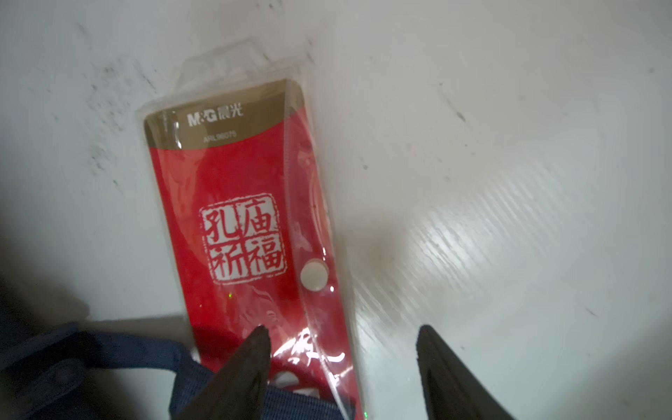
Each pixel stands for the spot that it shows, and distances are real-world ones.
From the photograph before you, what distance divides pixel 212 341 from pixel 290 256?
5.8 centimetres

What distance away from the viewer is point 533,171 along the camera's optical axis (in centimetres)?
10.6

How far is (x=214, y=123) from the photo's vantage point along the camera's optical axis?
10.5 centimetres

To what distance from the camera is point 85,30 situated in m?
0.110

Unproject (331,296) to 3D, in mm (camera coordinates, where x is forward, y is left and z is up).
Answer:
(114, 4, -42)

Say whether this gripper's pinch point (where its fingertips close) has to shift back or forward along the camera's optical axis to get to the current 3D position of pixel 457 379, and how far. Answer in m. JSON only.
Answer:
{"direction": "back", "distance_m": 0.033}

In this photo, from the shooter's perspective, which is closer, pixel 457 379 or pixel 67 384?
pixel 457 379

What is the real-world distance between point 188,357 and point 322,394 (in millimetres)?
70

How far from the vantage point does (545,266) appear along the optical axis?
110mm

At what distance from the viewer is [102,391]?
129 mm

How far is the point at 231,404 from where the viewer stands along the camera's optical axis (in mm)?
70

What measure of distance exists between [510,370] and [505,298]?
0.034m

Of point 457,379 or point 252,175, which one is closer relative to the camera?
point 457,379

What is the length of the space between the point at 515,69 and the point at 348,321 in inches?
5.24

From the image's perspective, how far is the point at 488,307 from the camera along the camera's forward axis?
113 mm

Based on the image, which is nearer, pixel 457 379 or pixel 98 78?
pixel 457 379

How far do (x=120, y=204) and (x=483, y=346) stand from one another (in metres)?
0.192

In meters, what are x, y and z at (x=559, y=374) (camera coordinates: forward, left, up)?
(0.114, -0.106, -0.077)

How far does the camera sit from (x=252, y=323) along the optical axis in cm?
11.5

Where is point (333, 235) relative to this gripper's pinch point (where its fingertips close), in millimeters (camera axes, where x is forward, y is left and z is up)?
(20, 3, 36)

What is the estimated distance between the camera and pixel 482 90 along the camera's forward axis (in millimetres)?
104

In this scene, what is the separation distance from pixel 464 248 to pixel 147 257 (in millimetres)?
158

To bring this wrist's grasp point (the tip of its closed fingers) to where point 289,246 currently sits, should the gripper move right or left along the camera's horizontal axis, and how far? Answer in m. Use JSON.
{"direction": "left", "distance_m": 0.023}

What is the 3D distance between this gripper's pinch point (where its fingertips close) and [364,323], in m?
0.028

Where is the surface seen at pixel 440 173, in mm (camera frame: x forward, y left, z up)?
(109, -46, 14)
